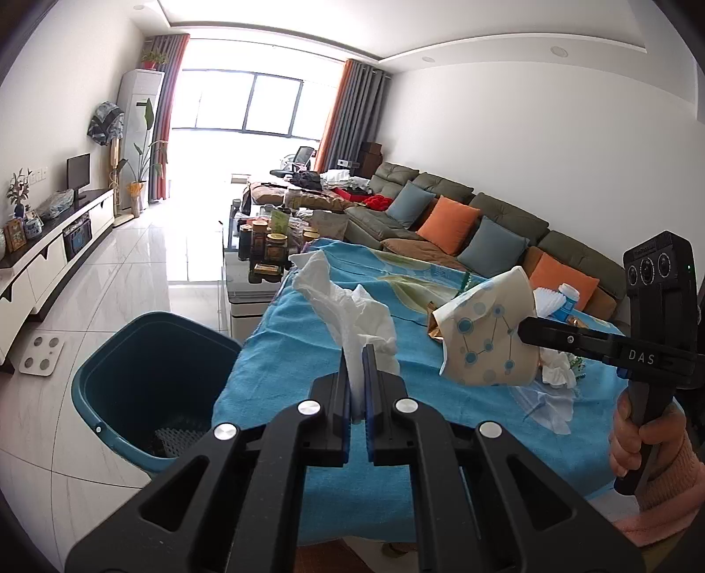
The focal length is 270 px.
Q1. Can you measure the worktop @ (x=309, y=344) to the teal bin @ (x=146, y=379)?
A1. around 0.233 meters

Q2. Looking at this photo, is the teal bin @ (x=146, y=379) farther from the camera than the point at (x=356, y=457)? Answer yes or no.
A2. yes

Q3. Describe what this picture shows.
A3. A bright living room with a long sofa, a table covered in blue cloth, a dark teal bin on the tiled floor, and black grippers in the foreground, one with crumpled white tissue at its tips.

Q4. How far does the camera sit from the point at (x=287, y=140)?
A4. around 4.097 meters

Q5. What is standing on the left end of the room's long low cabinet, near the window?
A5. A small black monitor or TV

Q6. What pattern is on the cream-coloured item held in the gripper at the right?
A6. It has blue dots joined by thin lines.

